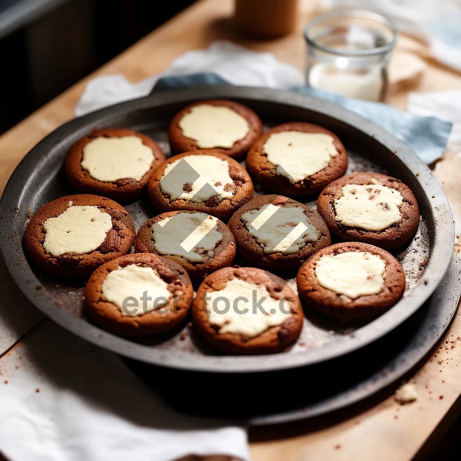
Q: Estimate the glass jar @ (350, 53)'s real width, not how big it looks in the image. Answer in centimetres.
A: 9 centimetres.
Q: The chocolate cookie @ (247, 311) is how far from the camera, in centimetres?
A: 50 centimetres.
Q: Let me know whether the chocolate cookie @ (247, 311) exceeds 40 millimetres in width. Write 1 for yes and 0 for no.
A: 1
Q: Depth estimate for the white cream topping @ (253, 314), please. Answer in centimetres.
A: 50 centimetres.
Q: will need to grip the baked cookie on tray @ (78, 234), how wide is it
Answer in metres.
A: 0.07 metres.
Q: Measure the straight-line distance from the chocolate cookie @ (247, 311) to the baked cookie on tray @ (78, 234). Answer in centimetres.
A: 13 centimetres.
